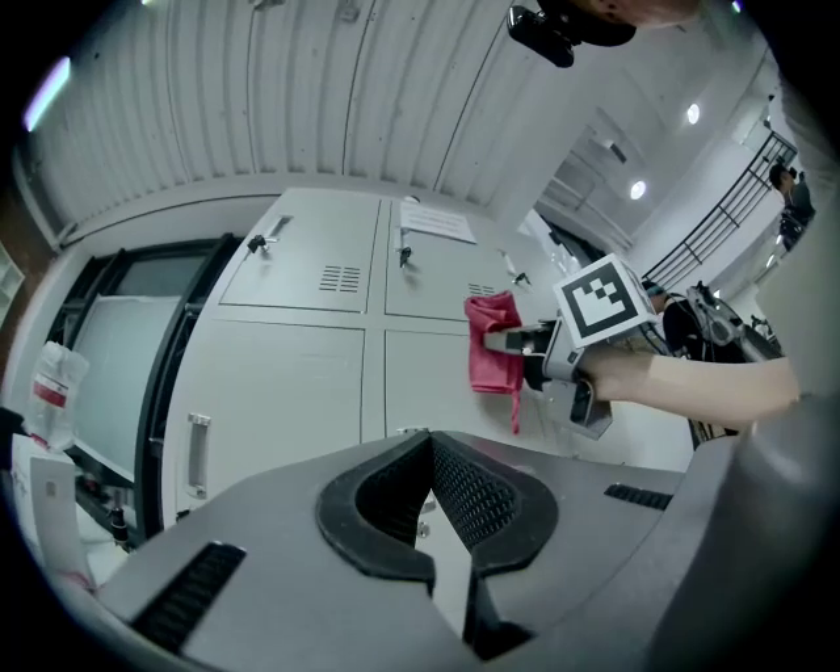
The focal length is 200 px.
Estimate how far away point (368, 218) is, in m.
0.450
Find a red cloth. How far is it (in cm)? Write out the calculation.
Position in the image: (494, 372)
Edges: (468, 365), (523, 362)
Apparent size = sqrt((523 - 468)^2 + (365 - 362)^2) = 55 px
Physical size: about 7.4 cm
Distance = focal length * physical size / apparent size = 200 * 7.4 / 55 = 26.9 cm
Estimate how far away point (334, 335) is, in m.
0.279
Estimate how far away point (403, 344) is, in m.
0.303
